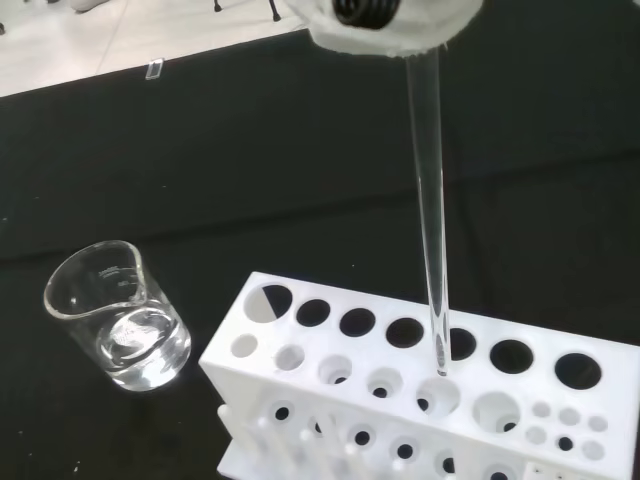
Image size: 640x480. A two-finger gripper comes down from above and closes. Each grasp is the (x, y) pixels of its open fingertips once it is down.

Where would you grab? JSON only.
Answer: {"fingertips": [[53, 343], [165, 265]]}

